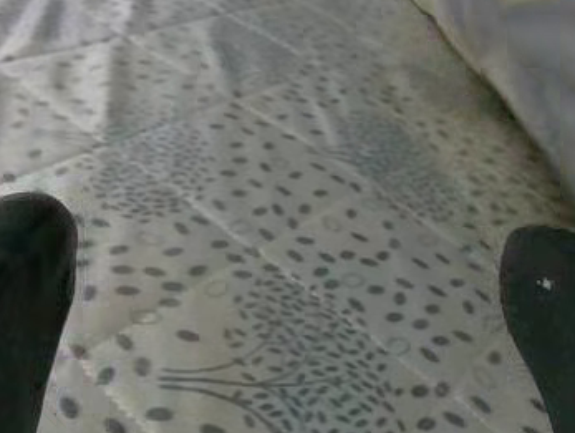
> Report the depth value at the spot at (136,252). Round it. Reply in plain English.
It's 29 cm away.
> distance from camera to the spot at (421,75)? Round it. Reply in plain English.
Depth: 52 cm.
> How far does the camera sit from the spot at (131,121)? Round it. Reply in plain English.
The camera is 37 cm from the spot at (131,121).
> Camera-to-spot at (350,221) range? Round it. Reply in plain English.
I'd estimate 34 cm.
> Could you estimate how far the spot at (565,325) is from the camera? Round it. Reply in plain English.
I'd say 9 cm.
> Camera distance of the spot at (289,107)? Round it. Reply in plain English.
Roughly 42 cm from the viewpoint.
